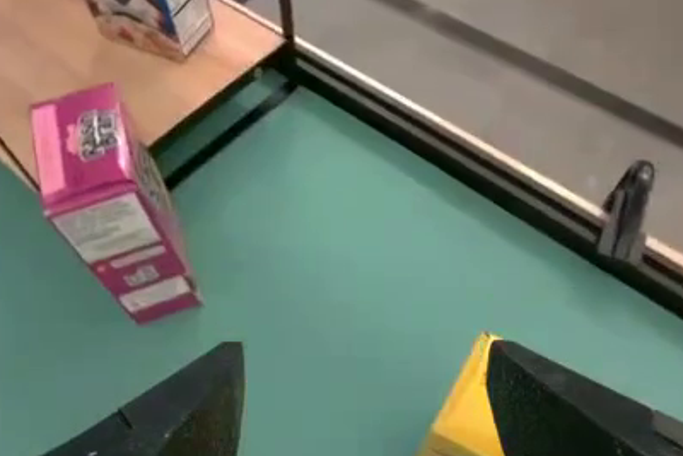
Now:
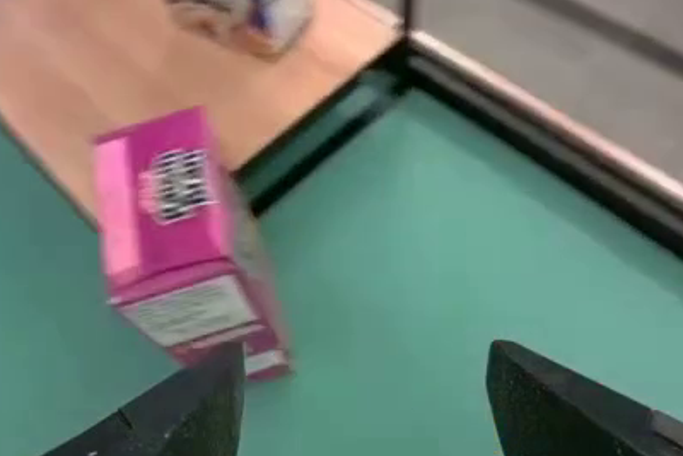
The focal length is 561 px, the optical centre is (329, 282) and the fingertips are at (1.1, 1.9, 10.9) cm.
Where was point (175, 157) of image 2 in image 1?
[93, 116]
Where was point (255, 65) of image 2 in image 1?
[167, 66]
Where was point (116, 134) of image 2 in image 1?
[47, 102]
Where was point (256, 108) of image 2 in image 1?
[167, 97]
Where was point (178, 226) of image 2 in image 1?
[96, 161]
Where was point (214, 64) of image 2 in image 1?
[134, 66]
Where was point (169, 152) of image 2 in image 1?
[89, 112]
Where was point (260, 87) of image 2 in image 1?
[170, 82]
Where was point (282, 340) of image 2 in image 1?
[187, 269]
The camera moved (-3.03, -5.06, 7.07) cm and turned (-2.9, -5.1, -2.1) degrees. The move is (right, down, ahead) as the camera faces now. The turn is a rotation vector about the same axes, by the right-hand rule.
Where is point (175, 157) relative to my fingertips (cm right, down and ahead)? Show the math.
Same point in image 1: (93, 116)
Lens distortion: small
With the camera's turn undone = (93, 116) rotated by (2.9, 5.1, 2.1) degrees = (153, 83)
Shift in y = 83 - 157 = -74 px
Pixels from centre = 83 - 282 = -199 px
Depth = (focal length × move down - pixels from centre × move ahead) / shift = (561 × (-5.06) - (-199) × 7.07) / (-74) = (-2838.66 - (-1406.93)) / (-74) = -1431.73 / (-74) = 19.3 cm
Right of the camera = (x - centre x) × depth / focal length = (175 - 329) × 19.3 / 561 = -5.3 cm
Down from the camera = (y - centre y) × depth / focal length = (157 - 282) × 19.3 / 561 = -4.3 cm
From the fingertips = (right, down, depth) - fingertips = (-5.3, -4.3, 19.3) - (1.1, 1.9, 10.9) = (-6.4, -6.2, 8.4) cm
Is that point where the fingertips would close? no
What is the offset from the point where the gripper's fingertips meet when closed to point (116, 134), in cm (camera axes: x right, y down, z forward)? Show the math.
Same point in image 1: (47, 102)
Lens distortion: small
With the camera's turn undone = (47, 102) rotated by (2.9, 5.1, 2.1) degrees = (110, 69)
Shift in y = 69 - 134 = -65 px
Pixels from centre = 69 - 282 = -213 px
Depth = (focal length × move down - pixels from centre × move ahead) / shift = (561 × (-5.06) - (-213) × 7.07) / (-65) = (-2838.66 - (-1505.91)) / (-65) = -1332.75 / (-65) = 20.5 cm
Right of the camera = (x - centre x) × depth / focal length = (116 - 329) × 20.5 / 561 = -7.8 cm
Down from the camera = (y - centre y) × depth / focal length = (134 - 282) × 20.5 / 561 = -5.4 cm
From the fingertips = (right, down, depth) - fingertips = (-7.8, -5.4, 20.5) - (1.1, 1.9, 10.9) = (-8.9, -7.3, 9.6) cm
Is that point where the fingertips would close? no
